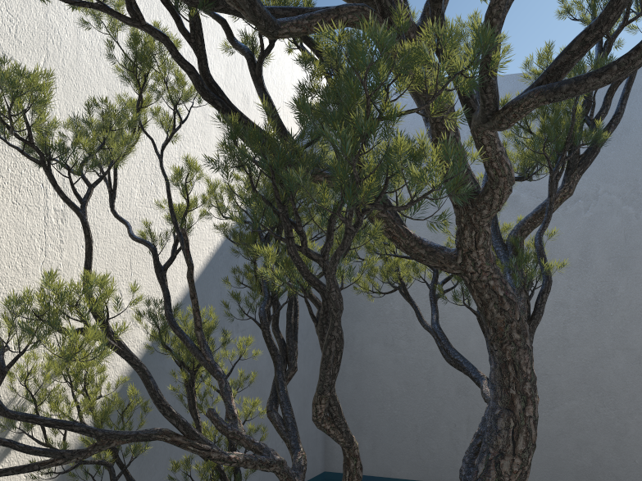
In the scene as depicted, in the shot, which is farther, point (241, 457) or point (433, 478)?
point (433, 478)

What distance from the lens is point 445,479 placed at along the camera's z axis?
4.81m

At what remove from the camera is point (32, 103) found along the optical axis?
1638mm

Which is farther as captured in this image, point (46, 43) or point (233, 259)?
point (233, 259)

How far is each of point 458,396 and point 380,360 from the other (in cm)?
60

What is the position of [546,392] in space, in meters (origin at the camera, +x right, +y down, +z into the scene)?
(1.46, 0.98, 4.62)

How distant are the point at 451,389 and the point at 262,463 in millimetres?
3027

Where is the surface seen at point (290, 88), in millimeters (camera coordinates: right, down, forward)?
(-197, -991, 4825)

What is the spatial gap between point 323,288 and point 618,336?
134 inches

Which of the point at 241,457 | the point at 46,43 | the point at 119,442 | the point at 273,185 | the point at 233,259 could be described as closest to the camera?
the point at 273,185

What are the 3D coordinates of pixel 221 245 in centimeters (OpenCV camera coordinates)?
(-54, 3, 394)

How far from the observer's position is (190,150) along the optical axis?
3.69 m

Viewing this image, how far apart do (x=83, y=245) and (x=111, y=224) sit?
20cm

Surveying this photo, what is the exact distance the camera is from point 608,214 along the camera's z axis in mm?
4584

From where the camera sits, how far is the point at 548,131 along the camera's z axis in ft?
7.18

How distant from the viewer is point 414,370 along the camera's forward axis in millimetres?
4971

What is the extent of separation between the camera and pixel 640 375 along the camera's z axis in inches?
174

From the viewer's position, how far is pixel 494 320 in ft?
6.47

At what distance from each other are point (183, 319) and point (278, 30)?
4.78 feet

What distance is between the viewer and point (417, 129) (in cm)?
512

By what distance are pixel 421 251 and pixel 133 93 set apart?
1.81m

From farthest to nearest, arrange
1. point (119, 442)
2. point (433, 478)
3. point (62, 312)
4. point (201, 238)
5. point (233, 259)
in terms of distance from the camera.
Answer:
1. point (433, 478)
2. point (233, 259)
3. point (201, 238)
4. point (119, 442)
5. point (62, 312)

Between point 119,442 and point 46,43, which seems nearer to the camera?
point 119,442
